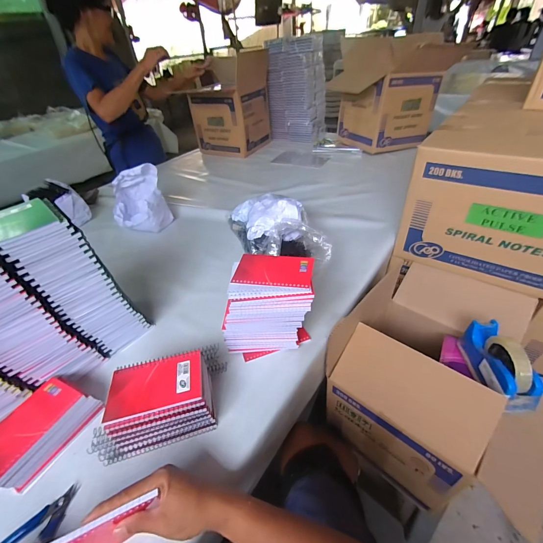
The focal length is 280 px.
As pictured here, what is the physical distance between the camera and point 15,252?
373 millimetres

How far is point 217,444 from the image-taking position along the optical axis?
1.339 feet

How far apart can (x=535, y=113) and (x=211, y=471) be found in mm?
1135

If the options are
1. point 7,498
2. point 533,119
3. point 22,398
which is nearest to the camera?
point 7,498

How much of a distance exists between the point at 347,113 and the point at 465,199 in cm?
90.4

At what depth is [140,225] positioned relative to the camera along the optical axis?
87.7 cm

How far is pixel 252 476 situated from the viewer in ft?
1.45

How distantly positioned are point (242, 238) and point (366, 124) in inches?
33.81

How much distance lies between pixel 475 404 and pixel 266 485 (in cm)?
39.1

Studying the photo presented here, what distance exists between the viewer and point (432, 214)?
665 millimetres

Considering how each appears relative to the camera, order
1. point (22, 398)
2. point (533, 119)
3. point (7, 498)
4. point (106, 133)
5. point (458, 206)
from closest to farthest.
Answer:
point (7, 498) < point (22, 398) < point (458, 206) < point (533, 119) < point (106, 133)

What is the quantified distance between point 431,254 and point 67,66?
137.9 centimetres

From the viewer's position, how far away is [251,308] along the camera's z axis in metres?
0.45

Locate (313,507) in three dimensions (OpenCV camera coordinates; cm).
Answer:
(6.8, 38.4, 45.3)

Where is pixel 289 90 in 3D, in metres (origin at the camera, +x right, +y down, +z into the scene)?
(0.092, -0.907, 1.399)

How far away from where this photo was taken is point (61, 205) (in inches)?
36.58

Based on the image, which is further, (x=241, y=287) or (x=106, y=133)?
(x=106, y=133)

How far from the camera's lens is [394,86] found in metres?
1.09

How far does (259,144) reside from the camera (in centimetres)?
147.4

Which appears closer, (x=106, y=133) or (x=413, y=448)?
(x=413, y=448)

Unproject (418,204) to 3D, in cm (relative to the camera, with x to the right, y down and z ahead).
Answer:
(35.4, -16.1, 67.1)

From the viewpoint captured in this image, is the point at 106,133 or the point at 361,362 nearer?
the point at 361,362

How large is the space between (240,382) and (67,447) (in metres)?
0.27
